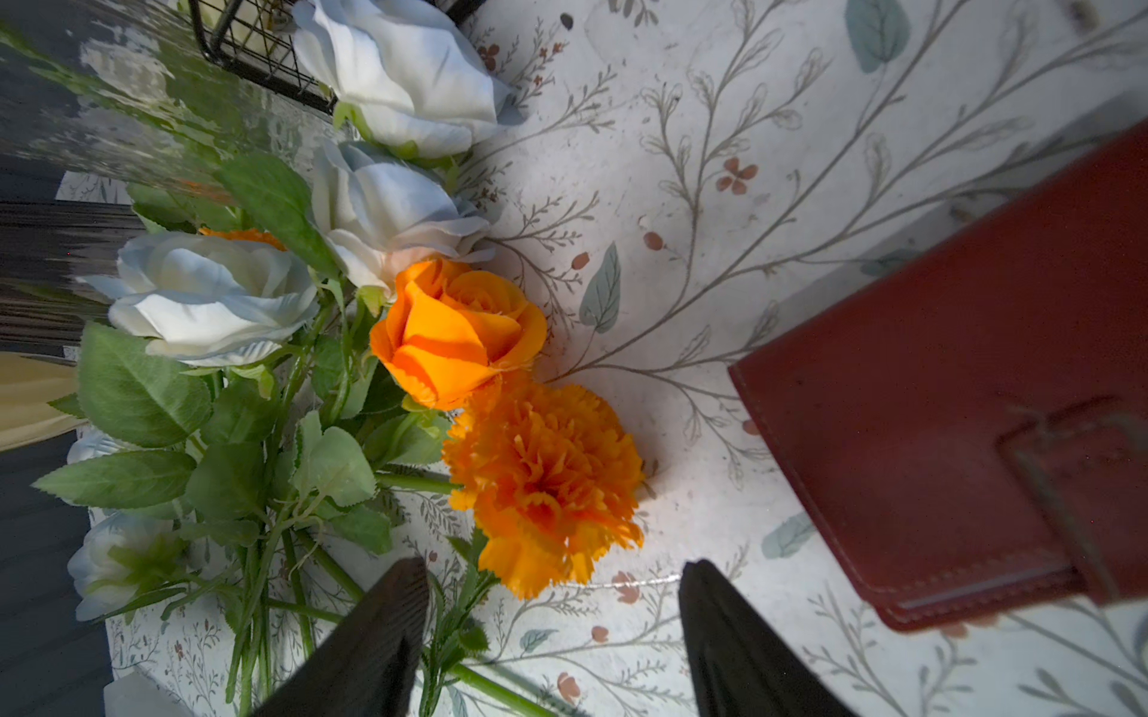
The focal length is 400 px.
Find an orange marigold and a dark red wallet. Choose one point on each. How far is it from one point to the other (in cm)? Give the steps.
Orange marigold: at (546, 478), depth ≈ 12.9 cm
Dark red wallet: at (963, 403), depth ≈ 9.4 cm
Gap in the image plane ≈ 10.2 cm
Depth gap = 12.9 - 9.4 = 3.5 cm
Total distance = sqrt(gap in the image plane^2 + depth gap^2) = sqrt(10.2^2 + 3.5^2) = 10.8 cm
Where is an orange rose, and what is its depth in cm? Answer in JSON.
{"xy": [457, 328], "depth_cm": 13.9}
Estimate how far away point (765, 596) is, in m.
0.14
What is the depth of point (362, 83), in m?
0.14
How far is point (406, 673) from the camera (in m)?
0.09
